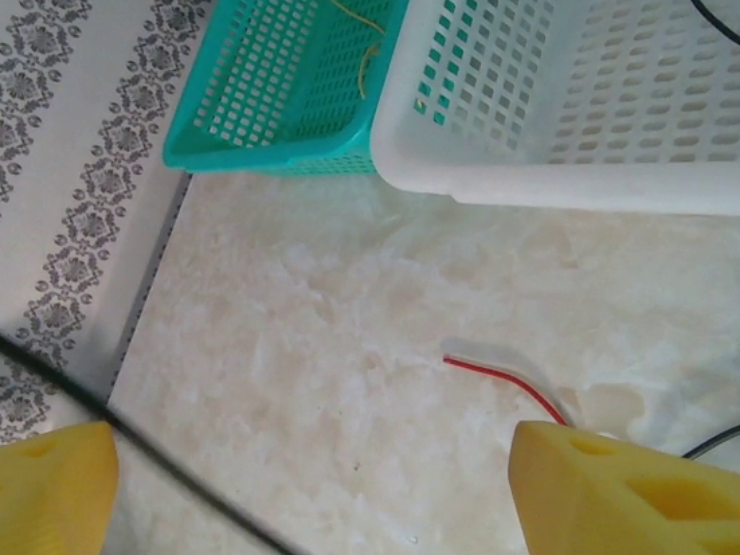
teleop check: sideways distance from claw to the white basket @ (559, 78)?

Right by 6.0 inches

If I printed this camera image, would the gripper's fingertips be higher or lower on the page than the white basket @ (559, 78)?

Lower

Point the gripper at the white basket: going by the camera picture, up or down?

Up

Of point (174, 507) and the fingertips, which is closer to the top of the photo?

The fingertips

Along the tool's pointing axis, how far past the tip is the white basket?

10.4 inches

